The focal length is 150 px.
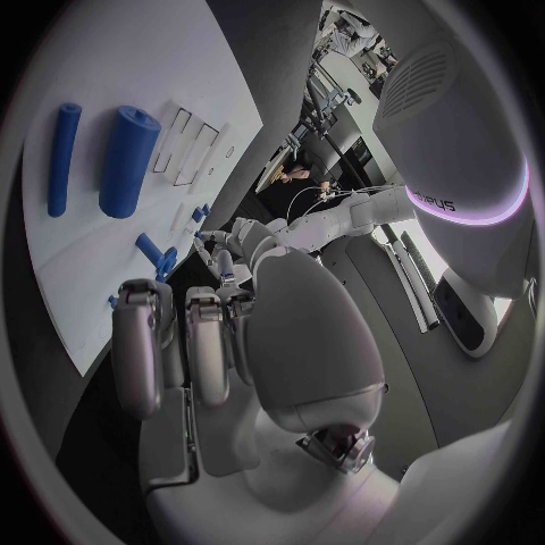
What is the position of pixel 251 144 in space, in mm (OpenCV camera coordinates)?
(-46, -268, 346)

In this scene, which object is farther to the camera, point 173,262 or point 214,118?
point 173,262

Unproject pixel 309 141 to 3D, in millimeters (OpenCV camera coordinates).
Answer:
(426, -1105, 1355)

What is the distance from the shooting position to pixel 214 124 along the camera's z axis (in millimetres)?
156

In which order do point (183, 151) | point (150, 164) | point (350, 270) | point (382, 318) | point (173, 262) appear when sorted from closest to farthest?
point (150, 164) → point (183, 151) → point (173, 262) → point (382, 318) → point (350, 270)

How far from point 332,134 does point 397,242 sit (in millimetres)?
1191

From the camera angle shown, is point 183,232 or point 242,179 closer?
point 183,232

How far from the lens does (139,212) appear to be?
13.3 centimetres

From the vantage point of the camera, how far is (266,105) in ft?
0.796

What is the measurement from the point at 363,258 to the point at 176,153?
2.327 metres

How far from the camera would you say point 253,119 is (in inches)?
9.47

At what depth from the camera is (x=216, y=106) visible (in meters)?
0.134

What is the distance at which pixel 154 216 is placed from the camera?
169 millimetres

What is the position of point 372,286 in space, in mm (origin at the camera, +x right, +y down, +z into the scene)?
(1282, 144, 1626)

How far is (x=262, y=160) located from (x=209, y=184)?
16.08 inches

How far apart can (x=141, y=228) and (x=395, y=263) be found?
857 millimetres

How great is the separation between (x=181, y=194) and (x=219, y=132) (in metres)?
0.096

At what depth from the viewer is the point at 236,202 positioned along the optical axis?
2.339 feet

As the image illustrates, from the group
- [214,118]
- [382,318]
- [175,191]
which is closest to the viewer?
[214,118]

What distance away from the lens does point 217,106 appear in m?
0.135

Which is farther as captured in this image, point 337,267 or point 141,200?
point 337,267

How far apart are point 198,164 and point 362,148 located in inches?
130.17

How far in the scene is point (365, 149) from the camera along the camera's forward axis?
2216mm
